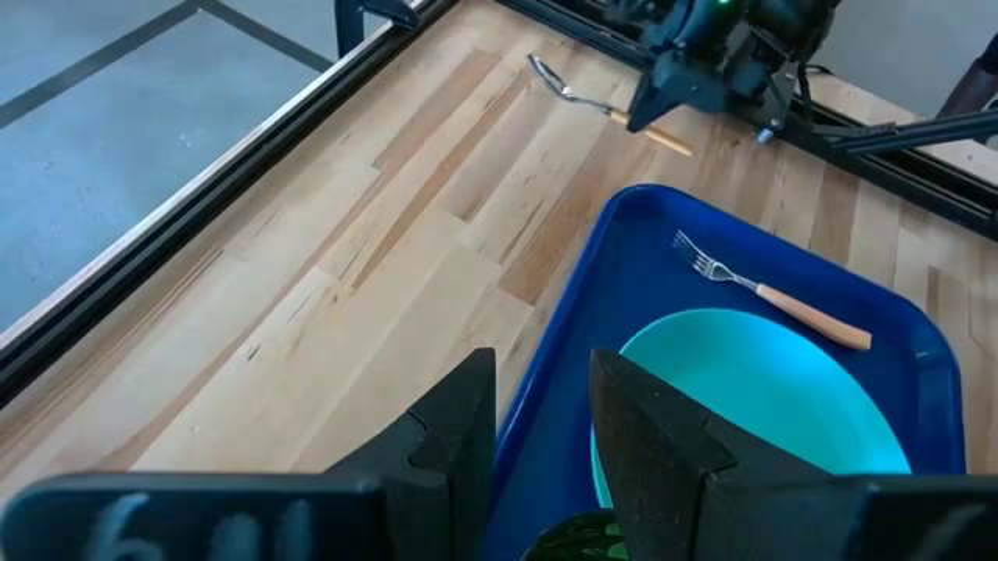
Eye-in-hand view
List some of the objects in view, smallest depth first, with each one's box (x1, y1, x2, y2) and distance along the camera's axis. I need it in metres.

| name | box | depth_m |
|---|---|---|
| turquoise plate | [591, 309, 911, 506] | 0.437 |
| fork with wooden handle | [672, 231, 872, 351] | 0.474 |
| blue tray | [487, 185, 965, 561] | 0.478 |

